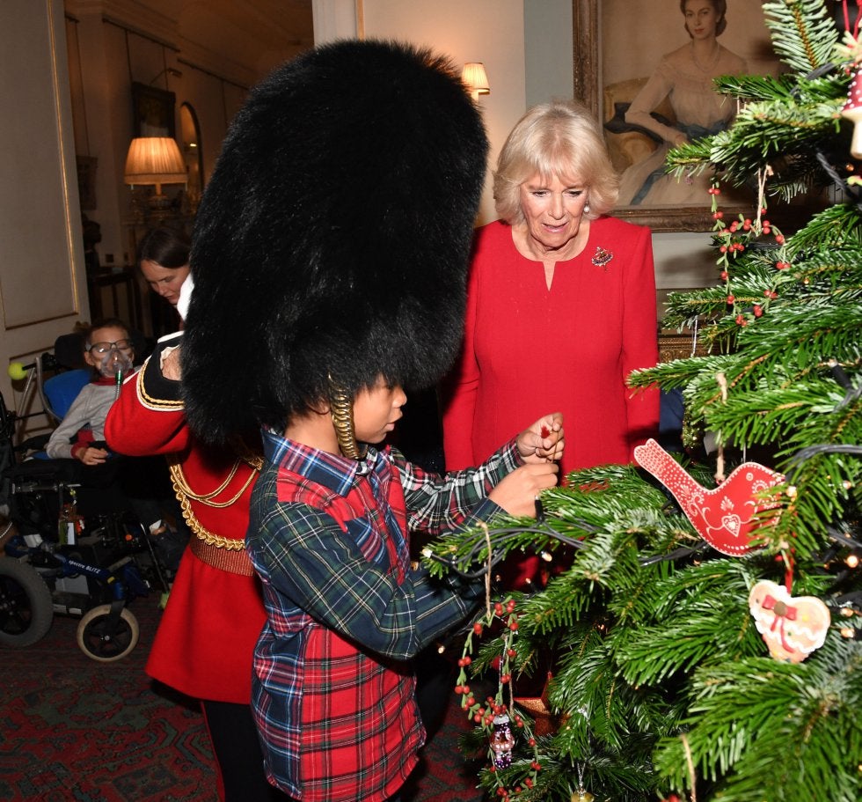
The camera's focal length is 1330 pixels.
Q1. Depth comparison between the black bearskin hat at (334, 238) and the woman with blonde hair: which is farther?
A1. woman with blonde hair

Q2. distance from the spot at pixel (180, 599) to the woman with blonde hair at (554, 302) (feet)? Number only.
A2. 2.6

Q3. What distance is the gold chin chain from the camera at (feet)? Number only.
A3. 5.3

Q4. Which of these is closer to the viewer: the spot at pixel (296, 237) or the spot at pixel (180, 599)?
A4. spot at pixel (296, 237)

Q5. I want to know how far the black bearskin hat at (334, 238) is from the gold chin chain at (345, 423). In feet, please. Number only.
A5. 0.7

Q6. What's the distance from my viewpoint to the spot at pixel (223, 419) (feet)? Number only.
A6. 5.5

Q7. Along the viewing direction, how far away is the spot at pixel (420, 515) (feet)? Number only.
A7. 6.2

Q8. If you measured straight from the spot at pixel (223, 419) to the spot at pixel (420, 515) with a ruler, what would you get (feet)? Number only.
A8. 1.1

